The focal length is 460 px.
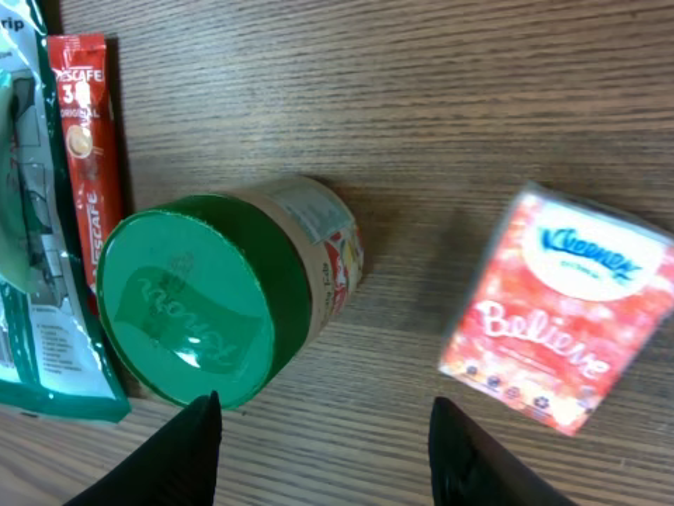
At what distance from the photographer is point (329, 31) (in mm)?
178

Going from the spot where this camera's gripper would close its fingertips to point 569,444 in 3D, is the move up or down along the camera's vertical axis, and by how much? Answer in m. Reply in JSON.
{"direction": "down", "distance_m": 0.044}

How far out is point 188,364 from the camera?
0.439 ft

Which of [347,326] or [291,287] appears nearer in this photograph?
[291,287]

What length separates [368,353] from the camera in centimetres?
21.1

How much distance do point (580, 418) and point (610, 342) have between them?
1.19 inches

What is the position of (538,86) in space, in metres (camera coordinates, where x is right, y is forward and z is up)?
(0.069, 0.158, 0.057)

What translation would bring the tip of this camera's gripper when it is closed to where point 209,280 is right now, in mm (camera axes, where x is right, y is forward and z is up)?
(-32, 31, 27)

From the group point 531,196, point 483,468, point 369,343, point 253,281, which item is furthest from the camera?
point 369,343

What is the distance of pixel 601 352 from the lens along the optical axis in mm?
148

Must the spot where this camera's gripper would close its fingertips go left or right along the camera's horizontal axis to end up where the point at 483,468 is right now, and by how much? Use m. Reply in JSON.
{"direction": "right", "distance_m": 0.024}

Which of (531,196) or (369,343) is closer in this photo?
(531,196)

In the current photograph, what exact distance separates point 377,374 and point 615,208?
0.390 ft

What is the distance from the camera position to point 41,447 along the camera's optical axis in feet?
1.123

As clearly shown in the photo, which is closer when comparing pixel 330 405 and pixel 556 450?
pixel 556 450

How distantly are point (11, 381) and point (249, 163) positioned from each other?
0.244 m

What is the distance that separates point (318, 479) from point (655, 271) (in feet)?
0.623

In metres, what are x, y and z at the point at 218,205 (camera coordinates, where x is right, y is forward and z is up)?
(-0.035, 0.133, 0.014)

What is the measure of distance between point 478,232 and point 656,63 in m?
0.077

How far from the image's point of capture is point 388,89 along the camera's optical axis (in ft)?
0.577

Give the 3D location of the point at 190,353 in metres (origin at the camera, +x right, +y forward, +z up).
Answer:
(-0.043, 0.133, -0.030)

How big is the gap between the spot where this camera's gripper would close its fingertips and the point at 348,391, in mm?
131

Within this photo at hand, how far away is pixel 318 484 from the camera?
245 millimetres

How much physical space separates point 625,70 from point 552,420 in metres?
0.119

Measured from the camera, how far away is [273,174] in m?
0.204

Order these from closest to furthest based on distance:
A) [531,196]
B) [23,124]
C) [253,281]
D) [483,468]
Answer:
1. [483,468]
2. [253,281]
3. [531,196]
4. [23,124]

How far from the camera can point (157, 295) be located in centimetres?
13.3
